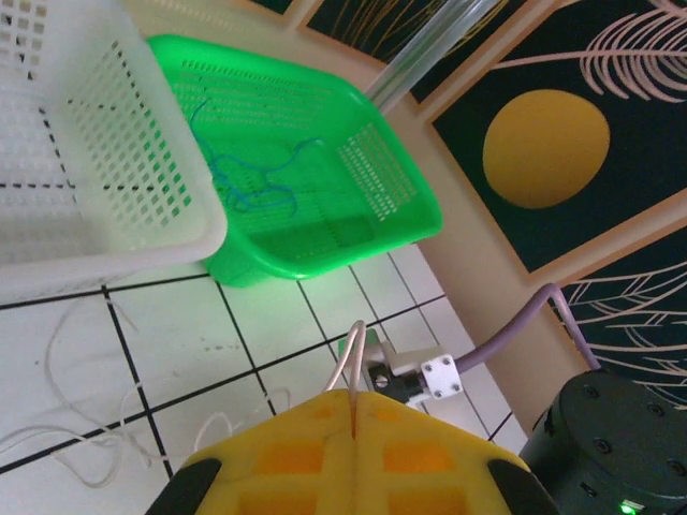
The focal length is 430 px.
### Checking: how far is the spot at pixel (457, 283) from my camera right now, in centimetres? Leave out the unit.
74.4

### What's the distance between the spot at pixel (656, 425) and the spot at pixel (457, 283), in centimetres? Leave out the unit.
57.0

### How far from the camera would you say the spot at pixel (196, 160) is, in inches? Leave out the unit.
12.5

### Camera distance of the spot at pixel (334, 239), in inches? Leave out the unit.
21.9

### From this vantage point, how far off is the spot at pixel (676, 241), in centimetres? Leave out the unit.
55.1

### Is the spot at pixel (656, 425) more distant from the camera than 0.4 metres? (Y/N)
N

